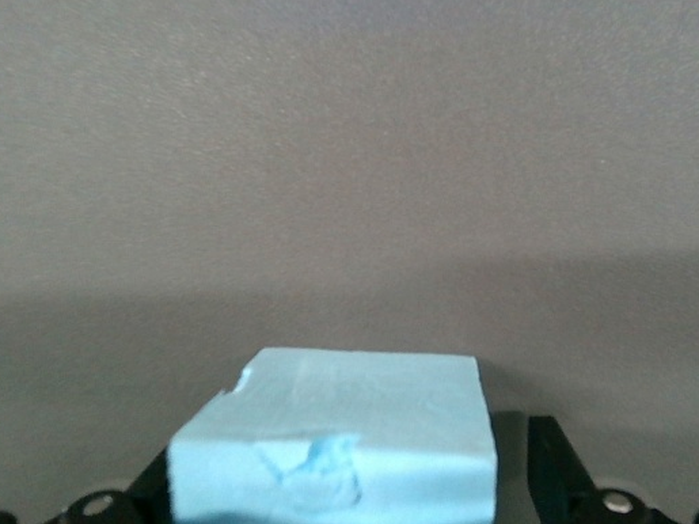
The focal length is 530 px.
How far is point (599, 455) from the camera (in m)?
0.15
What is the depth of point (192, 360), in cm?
15.5
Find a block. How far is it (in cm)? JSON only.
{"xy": [342, 460], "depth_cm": 9.9}
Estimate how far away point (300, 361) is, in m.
0.14
